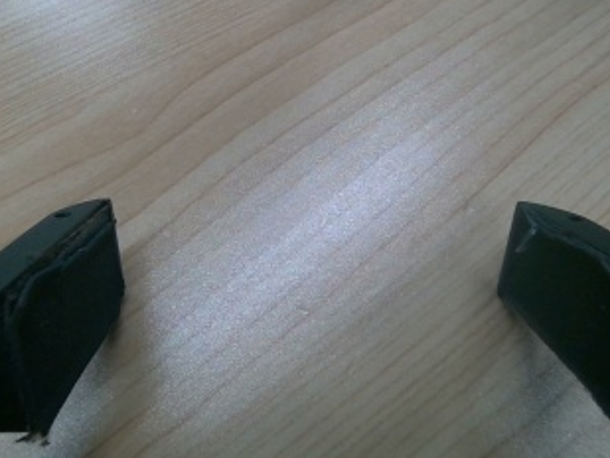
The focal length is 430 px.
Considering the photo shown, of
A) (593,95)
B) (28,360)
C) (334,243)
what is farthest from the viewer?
(593,95)

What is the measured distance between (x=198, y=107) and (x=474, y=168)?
0.257ft

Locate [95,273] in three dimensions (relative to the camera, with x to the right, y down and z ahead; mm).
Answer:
(-39, 8, 79)

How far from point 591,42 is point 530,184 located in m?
0.062

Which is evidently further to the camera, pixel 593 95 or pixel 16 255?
pixel 593 95

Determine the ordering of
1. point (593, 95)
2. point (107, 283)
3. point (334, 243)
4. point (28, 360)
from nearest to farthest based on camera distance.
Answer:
point (28, 360) → point (107, 283) → point (334, 243) → point (593, 95)

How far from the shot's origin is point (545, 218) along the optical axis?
7.9 cm

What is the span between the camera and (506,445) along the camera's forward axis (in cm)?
9.2

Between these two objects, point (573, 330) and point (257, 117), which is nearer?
point (573, 330)

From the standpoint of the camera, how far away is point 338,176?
11.4cm

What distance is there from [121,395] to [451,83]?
0.122 meters

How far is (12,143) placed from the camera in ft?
0.367

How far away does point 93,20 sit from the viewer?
5.14 inches

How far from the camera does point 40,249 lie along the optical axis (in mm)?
67

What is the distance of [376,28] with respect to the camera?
0.137 metres

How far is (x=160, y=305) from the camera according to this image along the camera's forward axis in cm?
9.8

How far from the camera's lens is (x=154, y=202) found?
108 millimetres

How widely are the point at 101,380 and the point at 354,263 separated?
0.063 metres

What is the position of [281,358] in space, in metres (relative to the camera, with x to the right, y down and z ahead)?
(-0.005, 0.029, 0.095)

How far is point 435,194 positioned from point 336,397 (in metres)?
0.057

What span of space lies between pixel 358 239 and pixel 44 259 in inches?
2.71

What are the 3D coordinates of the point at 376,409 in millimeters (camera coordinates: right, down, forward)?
(15, 39, 93)

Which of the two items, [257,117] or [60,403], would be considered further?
[257,117]
